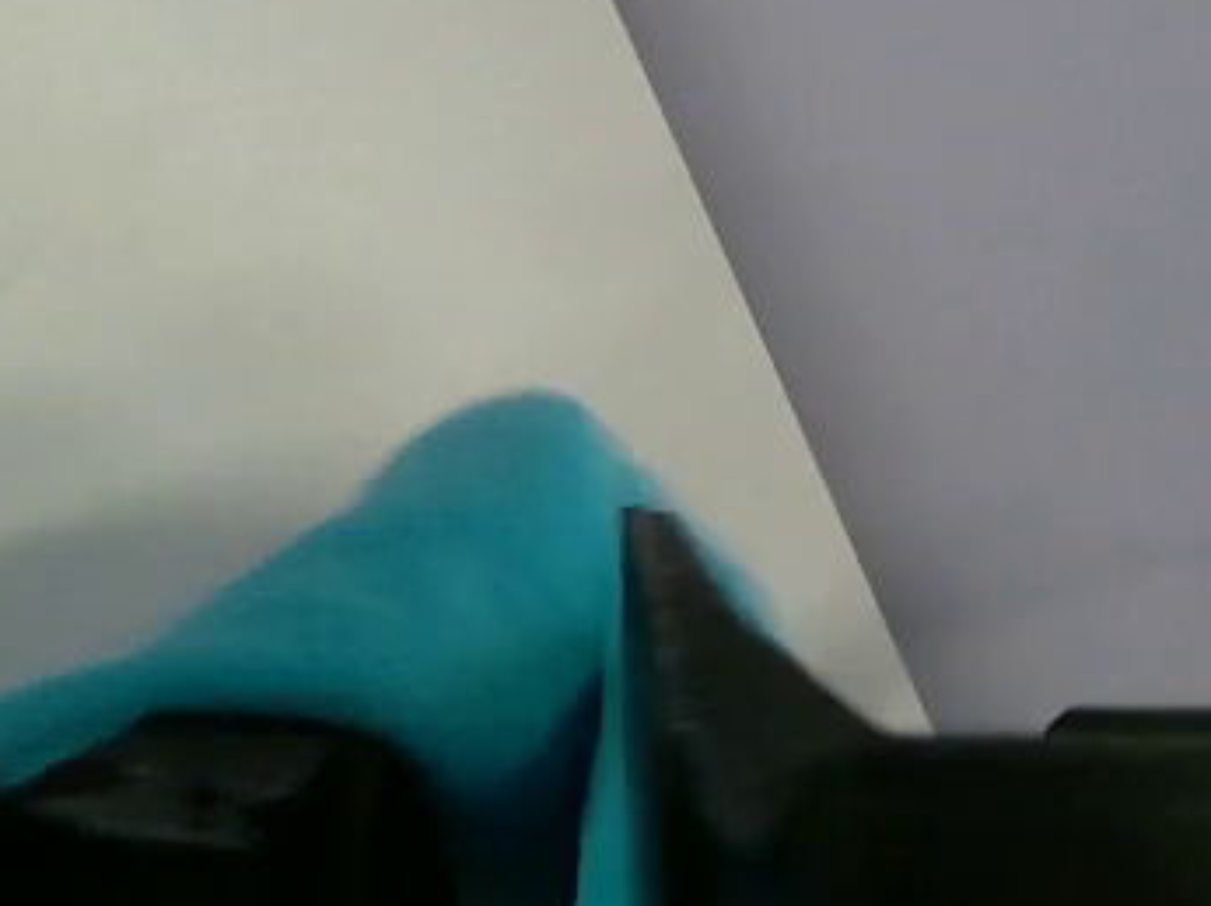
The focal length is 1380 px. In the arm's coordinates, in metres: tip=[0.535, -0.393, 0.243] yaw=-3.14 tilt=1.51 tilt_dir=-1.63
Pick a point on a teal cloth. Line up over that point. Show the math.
Teal cloth: pixel (446, 620)
Spot straight below the gripper: (521, 545)
Offset right in the picture ~ -0.016 m
Offset up in the picture ~ -0.017 m
Picture right, in the arm's axes = (cos(yaw), sin(yaw)) = (cos(-3.14), sin(-3.14)) = (-1.000, -0.002)
Picture up, in the arm's axes = (-sin(yaw), cos(yaw)) = (0.002, -1.000)
Move = offset right * picture right + offset up * picture up = -0.016 * (-1.000, -0.002) + (-0.017) * (0.002, -1.000) = (0.016, 0.017) m
New position = tip + move = (0.535, -0.393) + (0.016, 0.017) = (0.551, -0.376) m
Distance to move = sqrt(0.016**2 + 0.017**2) = 0.023 m
Already lined up (within 0.02 m)? 0.023 >= 0.02, so no
